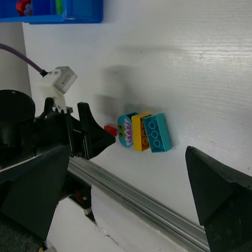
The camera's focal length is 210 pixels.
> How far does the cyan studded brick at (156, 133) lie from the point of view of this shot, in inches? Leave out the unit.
13.7
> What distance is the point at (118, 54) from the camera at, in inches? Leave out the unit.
15.4
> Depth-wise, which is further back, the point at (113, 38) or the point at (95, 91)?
point at (95, 91)
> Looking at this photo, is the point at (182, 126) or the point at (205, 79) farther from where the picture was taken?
point at (182, 126)
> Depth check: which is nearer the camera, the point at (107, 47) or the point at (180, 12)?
point at (180, 12)
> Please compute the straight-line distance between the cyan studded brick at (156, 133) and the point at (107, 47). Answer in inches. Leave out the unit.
7.9
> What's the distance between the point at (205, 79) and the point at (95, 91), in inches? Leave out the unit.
10.2
